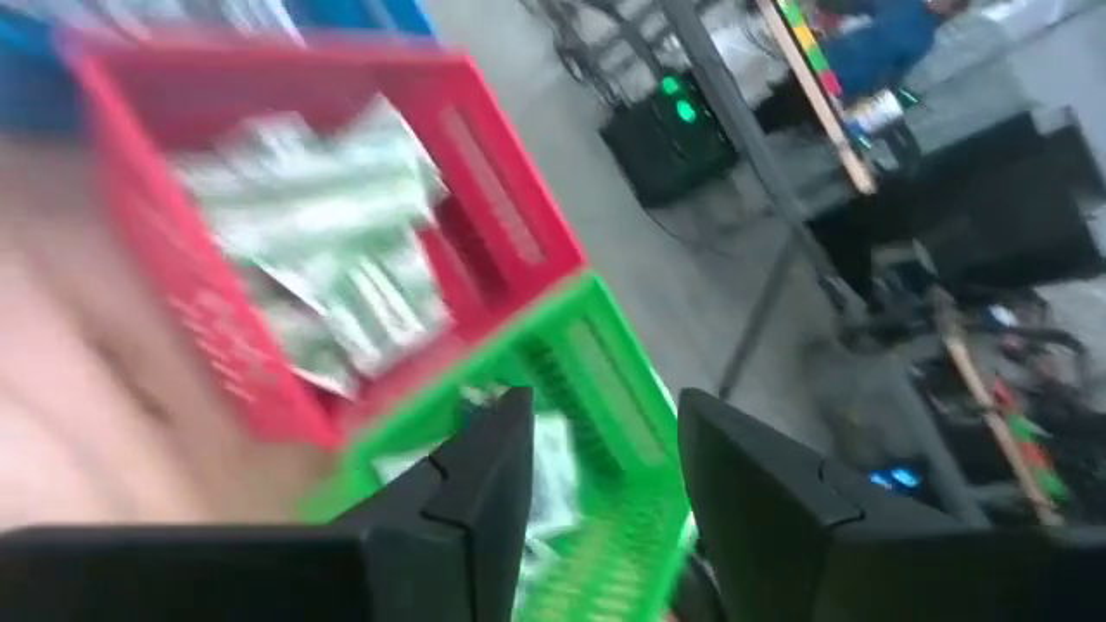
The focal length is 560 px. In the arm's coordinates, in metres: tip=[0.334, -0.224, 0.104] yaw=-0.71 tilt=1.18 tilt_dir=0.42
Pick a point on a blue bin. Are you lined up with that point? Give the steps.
Blue bin: pixel (40, 95)
Spot straight below the gripper: (319, 522)
Error right in the image ~ -0.109 m
Error up in the image ~ 0.075 m
Image right, in the arm's axes = (cos(yaw), sin(yaw)) = (cos(-0.71), sin(-0.71)) = (0.758, -0.652)
Image up, in the arm's axes = (-sin(yaw), cos(yaw)) = (0.652, 0.758)
Move = error right * image right + error up * image up = -0.109 * (0.758, -0.652) + 0.075 * (0.652, 0.758) = (-0.034, 0.128) m
Goal = tip + move = (0.334, -0.224) + (-0.034, 0.128) = (0.300, -0.096) m
Length of the move = sqrt((-0.034)**2 + 0.128**2) = 0.132 m
Lined up (within 0.02 m)? 0.132 >= 0.02, so no
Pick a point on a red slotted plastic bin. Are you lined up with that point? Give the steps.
Red slotted plastic bin: pixel (175, 88)
Spot straight below the gripper: (319, 522)
Error right in the image ~ -0.088 m
Error up in the image ~ 0.087 m
Image right, in the arm's axes = (cos(yaw), sin(yaw)) = (cos(-0.71), sin(-0.71)) = (0.758, -0.652)
Image up, in the arm's axes = (-sin(yaw), cos(yaw)) = (0.652, 0.758)
Move = error right * image right + error up * image up = -0.088 * (0.758, -0.652) + 0.087 * (0.652, 0.758) = (-0.010, 0.123) m
Goal = tip + move = (0.334, -0.224) + (-0.010, 0.123) = (0.324, -0.101) m
Length of the move = sqrt((-0.010)**2 + 0.123**2) = 0.123 m
Lined up (within 0.02 m)? 0.123 >= 0.02, so no
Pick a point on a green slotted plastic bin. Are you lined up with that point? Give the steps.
Green slotted plastic bin: pixel (565, 353)
Spot straight below the gripper: (319, 522)
Error right in the image ~ 0.087 m
Error up in the image ~ 0.091 m
Image right, in the arm's axes = (cos(yaw), sin(yaw)) = (cos(-0.71), sin(-0.71)) = (0.758, -0.652)
Image up, in the arm's axes = (-sin(yaw), cos(yaw)) = (0.652, 0.758)
Move = error right * image right + error up * image up = 0.087 * (0.758, -0.652) + 0.091 * (0.652, 0.758) = (0.125, 0.012) m
Goal = tip + move = (0.334, -0.224) + (0.125, 0.012) = (0.459, -0.212) m
Length of the move = sqrt(0.125**2 + 0.012**2) = 0.126 m
Lined up (within 0.02 m)? 0.126 >= 0.02, so no
